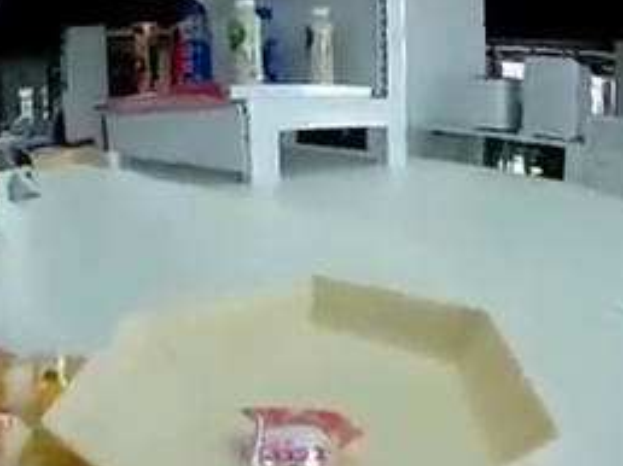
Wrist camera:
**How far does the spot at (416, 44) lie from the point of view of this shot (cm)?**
The estimated depth of the spot at (416, 44) from the camera is 267.0 centimeters.

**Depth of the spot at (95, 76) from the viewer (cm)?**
Looking through the camera, the spot at (95, 76) is about 563.6 centimeters away.

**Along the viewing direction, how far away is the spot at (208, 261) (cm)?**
Measured from the camera, the spot at (208, 261) is 45.1 centimeters away.

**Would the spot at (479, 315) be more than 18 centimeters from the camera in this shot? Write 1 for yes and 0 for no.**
1

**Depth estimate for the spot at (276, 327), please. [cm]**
The camera sees the spot at (276, 327) at a depth of 30.0 centimeters.

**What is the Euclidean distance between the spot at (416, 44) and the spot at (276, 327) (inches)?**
In the real scene, the spot at (416, 44) and the spot at (276, 327) are separated by 105.8 inches, point to point.

